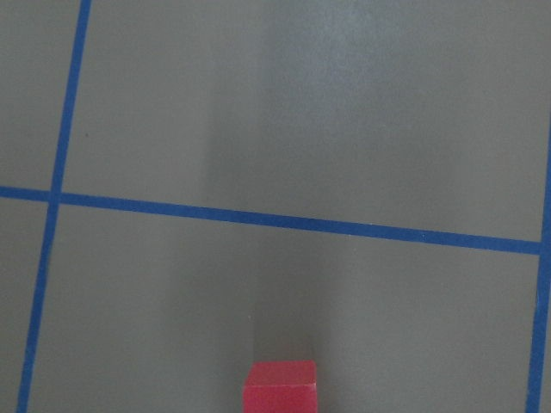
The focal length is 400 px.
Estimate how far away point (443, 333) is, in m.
0.31
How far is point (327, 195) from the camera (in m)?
0.32
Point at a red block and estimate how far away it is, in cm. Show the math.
Location: (278, 386)
Edge pixels: (244, 386), (315, 386)
Span in the image = 315 - 244 = 71 px
Real span ≈ 4.8 cm
Depth = focal length * real span / span in the image = 400 * 4.8 / 71 = 27.0 cm
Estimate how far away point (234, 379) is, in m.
0.32
